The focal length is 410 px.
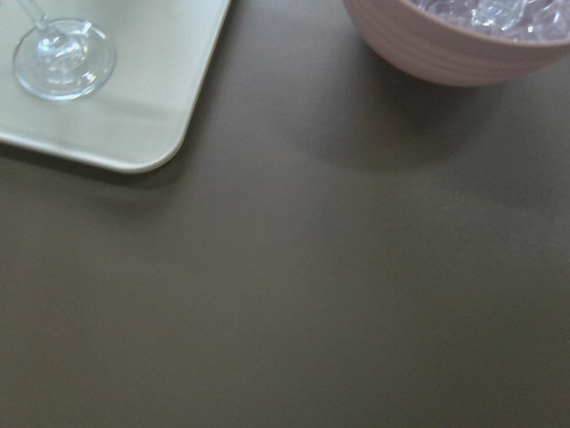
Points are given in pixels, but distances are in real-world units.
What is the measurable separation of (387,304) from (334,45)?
0.203 m

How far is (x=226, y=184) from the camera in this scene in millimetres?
288

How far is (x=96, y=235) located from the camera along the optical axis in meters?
0.266

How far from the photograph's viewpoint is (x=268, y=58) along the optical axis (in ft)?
1.060

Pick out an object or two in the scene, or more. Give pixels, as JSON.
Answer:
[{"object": "bowl", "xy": [445, 53]}]

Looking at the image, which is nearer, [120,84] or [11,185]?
[11,185]

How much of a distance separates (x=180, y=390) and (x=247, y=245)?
0.314 ft

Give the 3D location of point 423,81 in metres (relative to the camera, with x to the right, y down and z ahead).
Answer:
(0.107, -0.105, 0.323)

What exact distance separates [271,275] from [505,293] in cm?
15.4

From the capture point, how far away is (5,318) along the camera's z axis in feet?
0.805

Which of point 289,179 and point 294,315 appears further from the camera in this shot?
point 289,179

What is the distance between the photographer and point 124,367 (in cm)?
24.3

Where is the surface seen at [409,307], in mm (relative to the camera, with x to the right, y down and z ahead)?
(79, 58, 265)

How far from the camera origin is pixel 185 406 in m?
0.240

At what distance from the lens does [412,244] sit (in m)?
0.278

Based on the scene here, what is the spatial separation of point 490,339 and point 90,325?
25.0 centimetres

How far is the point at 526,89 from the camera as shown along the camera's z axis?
1.070 feet

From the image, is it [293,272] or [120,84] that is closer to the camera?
[293,272]
